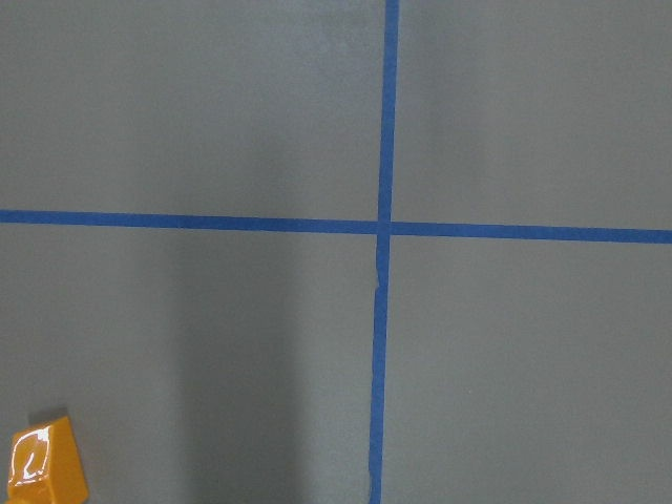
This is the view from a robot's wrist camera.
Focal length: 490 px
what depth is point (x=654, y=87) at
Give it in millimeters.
Around 357 mm.

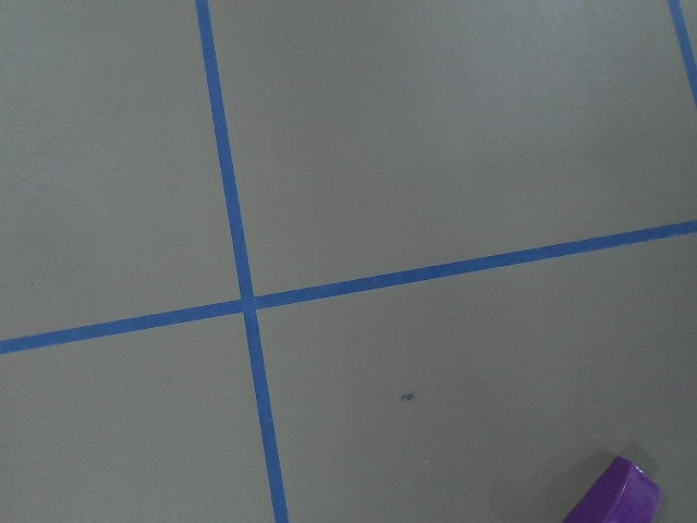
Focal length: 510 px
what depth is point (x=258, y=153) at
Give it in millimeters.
Around 404 mm.

